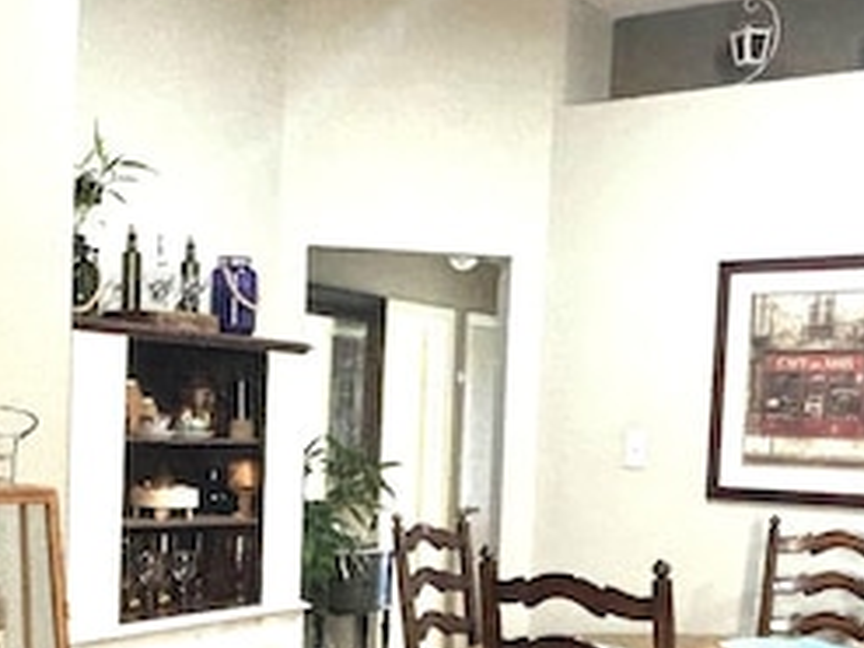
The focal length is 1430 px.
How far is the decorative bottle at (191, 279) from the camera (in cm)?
445.7
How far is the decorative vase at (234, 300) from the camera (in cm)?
440.6
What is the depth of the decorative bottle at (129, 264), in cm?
410.9
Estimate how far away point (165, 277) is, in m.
4.297
